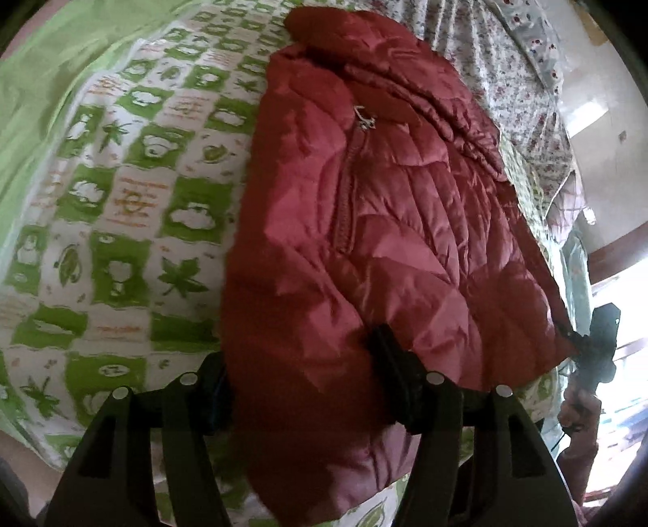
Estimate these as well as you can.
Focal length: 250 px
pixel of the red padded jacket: x=364, y=226
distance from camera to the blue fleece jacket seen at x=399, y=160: No blue fleece jacket in view
